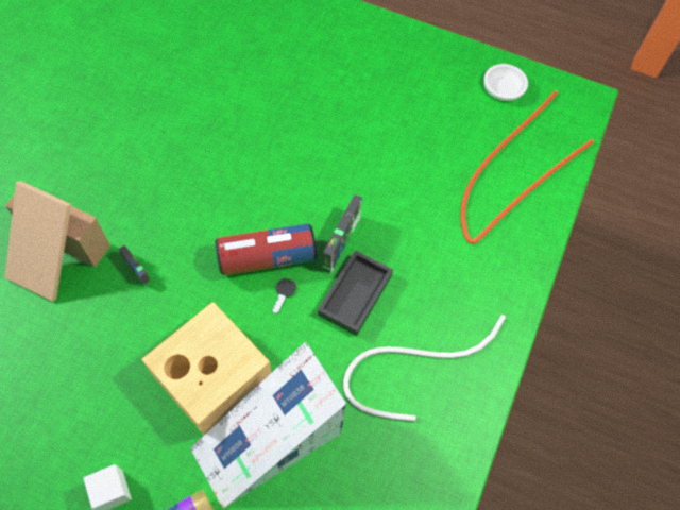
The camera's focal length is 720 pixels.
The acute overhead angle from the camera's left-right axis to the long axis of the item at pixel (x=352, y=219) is 66°.
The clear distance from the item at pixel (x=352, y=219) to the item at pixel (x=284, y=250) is 1.1 cm.
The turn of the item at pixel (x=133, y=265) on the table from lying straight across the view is 50°.
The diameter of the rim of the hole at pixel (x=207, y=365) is 2.5 cm.
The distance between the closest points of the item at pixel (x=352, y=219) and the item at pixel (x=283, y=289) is 4.3 cm.
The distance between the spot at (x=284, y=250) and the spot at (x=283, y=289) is 5.8 cm.
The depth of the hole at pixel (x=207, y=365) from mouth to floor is 3.3 cm.
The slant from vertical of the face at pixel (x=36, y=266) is 39°.
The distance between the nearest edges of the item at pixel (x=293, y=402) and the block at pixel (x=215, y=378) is 0.5 cm.
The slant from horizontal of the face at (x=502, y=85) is 0°.
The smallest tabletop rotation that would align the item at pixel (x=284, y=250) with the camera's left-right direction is 11°.
